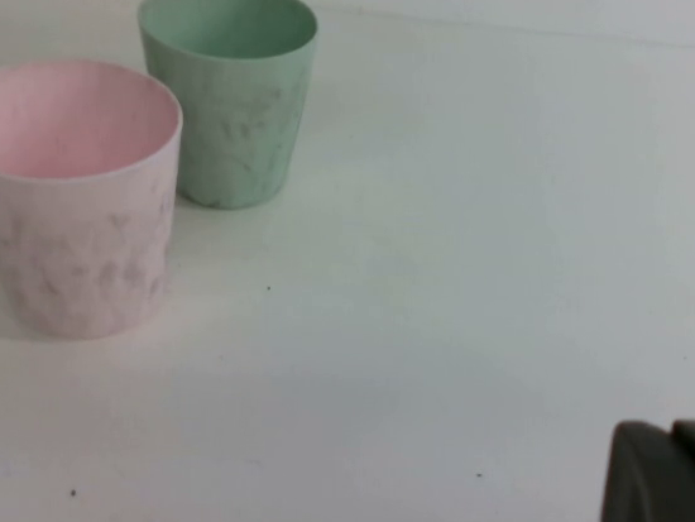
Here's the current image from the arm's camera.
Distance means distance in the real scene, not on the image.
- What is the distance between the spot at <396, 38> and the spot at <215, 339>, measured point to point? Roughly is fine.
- It's about 0.31 m.
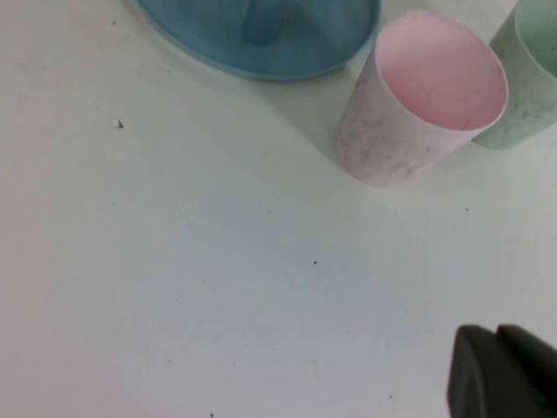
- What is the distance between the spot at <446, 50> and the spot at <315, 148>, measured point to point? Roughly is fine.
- It's about 0.10 m.
